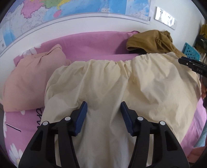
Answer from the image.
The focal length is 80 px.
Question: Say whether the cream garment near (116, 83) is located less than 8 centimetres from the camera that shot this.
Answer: No

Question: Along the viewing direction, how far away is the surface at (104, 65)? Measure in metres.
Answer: 0.141 metres

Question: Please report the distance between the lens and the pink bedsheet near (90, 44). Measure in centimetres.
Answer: 30.2 centimetres

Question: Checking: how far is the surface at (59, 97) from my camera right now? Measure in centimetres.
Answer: 11.0 centimetres

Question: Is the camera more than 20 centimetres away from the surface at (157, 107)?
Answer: No

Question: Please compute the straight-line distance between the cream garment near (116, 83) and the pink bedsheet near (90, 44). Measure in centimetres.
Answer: 25.1 centimetres

